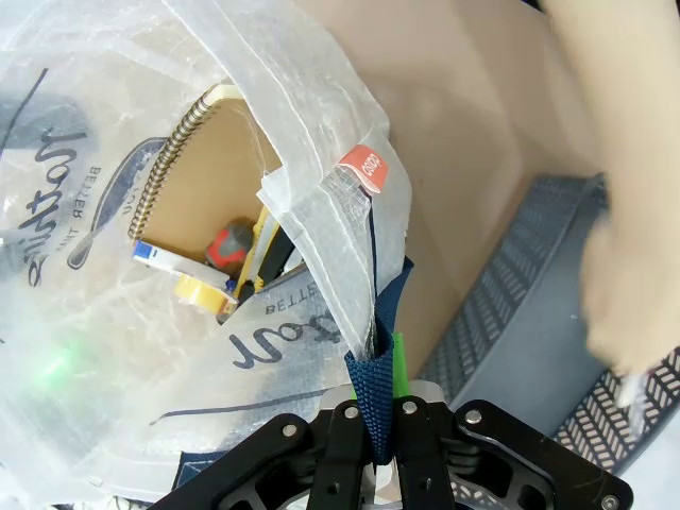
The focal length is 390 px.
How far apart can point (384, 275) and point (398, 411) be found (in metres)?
0.042

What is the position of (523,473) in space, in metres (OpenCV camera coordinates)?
(0.045, 0.049, 0.075)

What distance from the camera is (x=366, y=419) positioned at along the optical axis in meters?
0.097

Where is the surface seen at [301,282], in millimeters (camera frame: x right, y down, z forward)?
(-15, 7, 177)

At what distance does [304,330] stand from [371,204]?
0.205 ft

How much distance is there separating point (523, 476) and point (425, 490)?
2.8cm

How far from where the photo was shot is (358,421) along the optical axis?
97 millimetres

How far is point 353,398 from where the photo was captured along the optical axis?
4.23 inches

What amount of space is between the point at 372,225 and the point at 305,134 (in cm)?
3.4

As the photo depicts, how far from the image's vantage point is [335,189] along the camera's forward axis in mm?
108

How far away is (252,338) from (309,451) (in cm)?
7.8

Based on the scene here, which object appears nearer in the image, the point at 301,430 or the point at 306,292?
the point at 301,430

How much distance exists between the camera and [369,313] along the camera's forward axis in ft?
0.355

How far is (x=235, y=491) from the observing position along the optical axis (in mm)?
77

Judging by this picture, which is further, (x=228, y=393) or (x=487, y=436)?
(x=228, y=393)

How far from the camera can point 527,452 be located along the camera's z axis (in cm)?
7.7

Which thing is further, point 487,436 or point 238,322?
point 238,322

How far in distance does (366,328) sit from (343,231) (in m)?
0.028

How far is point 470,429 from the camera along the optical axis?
88mm

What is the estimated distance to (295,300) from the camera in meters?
0.170

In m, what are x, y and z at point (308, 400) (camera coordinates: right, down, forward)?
(-0.009, 0.047, 0.131)
